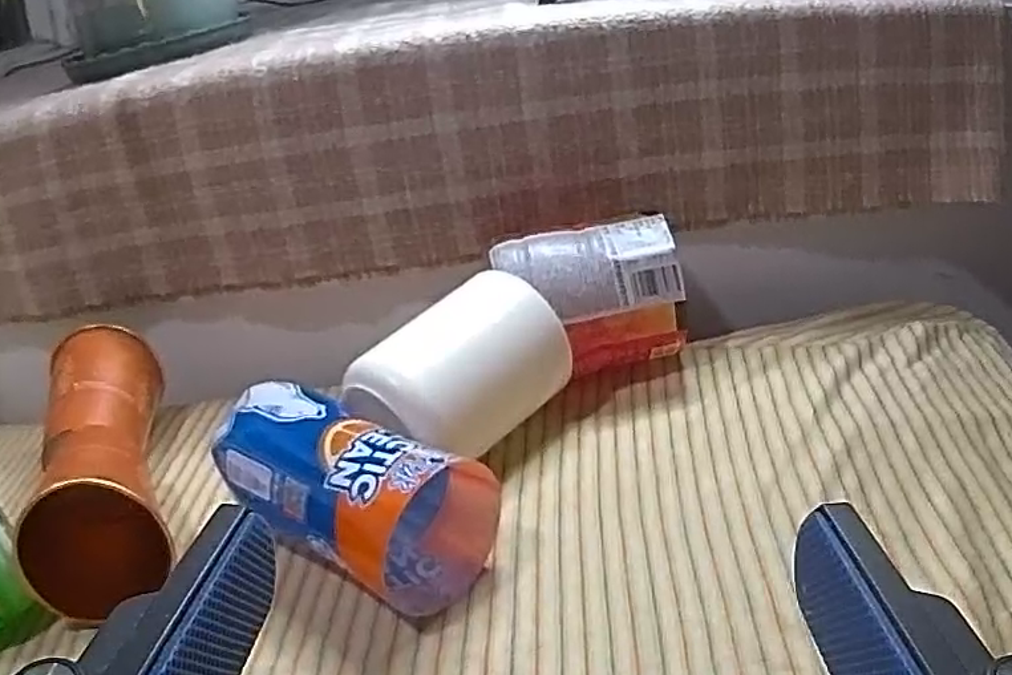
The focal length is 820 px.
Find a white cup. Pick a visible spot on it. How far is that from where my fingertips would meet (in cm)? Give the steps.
Where the fingertips would meet: pixel (545, 521), depth ≈ 12.9 cm
White cup: pixel (457, 358), depth ≈ 36.5 cm
Ahead = object depth - fingertip depth = 36.5 - 12.9 = 23.6 cm
Right of the fingertips ≈ -3.7 cm
Down from the fingertips ≈ -0.9 cm
Distance = √(ahead² + right² + down²) = √(23.6² + (-3.7)² + (-0.9)²) = 23.9 cm
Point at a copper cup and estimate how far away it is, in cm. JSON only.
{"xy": [92, 477], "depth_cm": 29.4}
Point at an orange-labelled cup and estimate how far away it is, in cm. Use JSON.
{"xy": [603, 275], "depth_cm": 40.6}
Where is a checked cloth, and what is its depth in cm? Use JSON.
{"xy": [420, 129], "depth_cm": 42.9}
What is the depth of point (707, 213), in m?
0.462
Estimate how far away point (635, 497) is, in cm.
35.6
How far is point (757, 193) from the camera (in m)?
0.458
